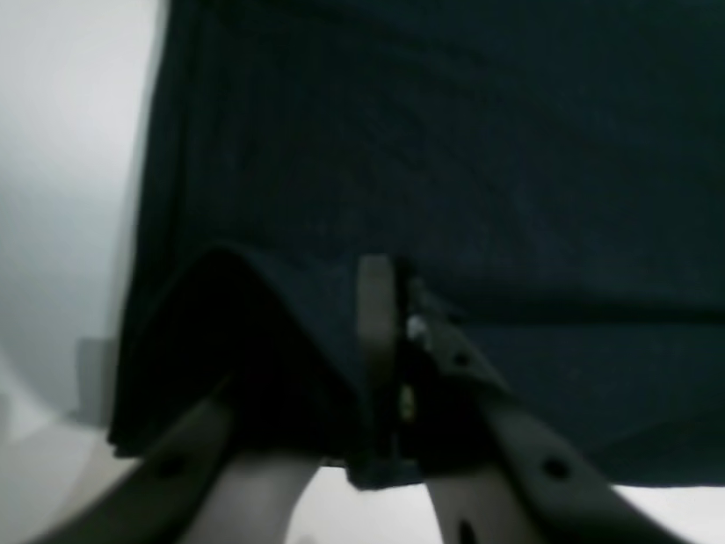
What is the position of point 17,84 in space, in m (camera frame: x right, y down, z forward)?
(-0.118, -0.064, 0.166)

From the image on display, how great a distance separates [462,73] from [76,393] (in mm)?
192

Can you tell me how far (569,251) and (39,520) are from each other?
0.226 metres

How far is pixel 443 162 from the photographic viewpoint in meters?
0.193

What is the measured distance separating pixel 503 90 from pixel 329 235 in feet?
0.329

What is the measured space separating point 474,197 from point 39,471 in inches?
7.46

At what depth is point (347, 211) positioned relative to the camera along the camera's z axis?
0.180 meters

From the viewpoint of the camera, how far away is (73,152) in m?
0.171

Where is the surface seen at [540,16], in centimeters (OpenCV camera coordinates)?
(7.9, -11.3, 21.5)

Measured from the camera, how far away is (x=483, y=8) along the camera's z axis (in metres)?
0.207

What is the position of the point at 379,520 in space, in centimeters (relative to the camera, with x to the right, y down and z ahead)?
(0.7, 10.3, 19.2)

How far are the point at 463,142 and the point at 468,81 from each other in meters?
0.027

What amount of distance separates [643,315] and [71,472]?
239mm

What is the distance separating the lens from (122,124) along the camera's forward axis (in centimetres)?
17.6

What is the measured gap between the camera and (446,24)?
201 mm

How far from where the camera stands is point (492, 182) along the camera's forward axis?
0.198 m

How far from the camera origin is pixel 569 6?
0.721 ft

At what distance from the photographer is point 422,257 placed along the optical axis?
0.186 metres
